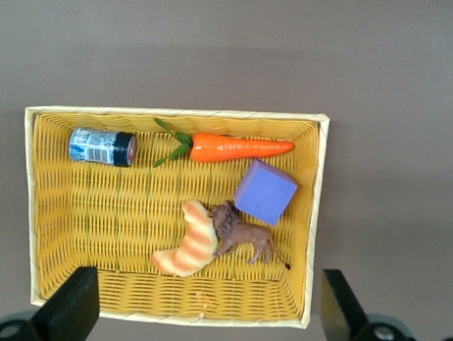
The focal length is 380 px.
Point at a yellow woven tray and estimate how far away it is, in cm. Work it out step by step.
Position in the image: (51, 226)
Edge pixels: (29, 212), (316, 221)
Size in the image = sqrt((316 - 29)**2 + (221 - 212)**2) = 287 px
Physical size ~ 38.2 cm
Distance = focal length * physical size / size in the image = 380 * 38.2 / 287 = 50.6 cm
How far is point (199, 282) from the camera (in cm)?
56.1
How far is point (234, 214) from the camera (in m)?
0.53
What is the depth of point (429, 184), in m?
0.55
